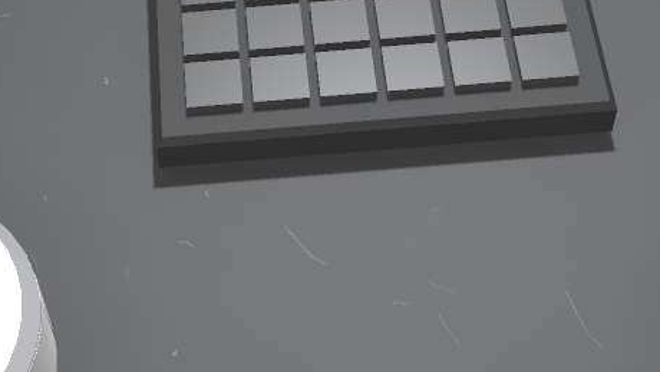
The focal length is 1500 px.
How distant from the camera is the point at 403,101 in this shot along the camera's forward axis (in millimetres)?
427

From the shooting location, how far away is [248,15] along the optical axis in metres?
0.442

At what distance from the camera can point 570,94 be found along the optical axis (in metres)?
0.428

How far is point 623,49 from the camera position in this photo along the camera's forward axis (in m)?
0.455

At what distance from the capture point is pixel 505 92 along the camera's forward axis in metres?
0.429

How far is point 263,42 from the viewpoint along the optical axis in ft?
1.430

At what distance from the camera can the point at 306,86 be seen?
427mm
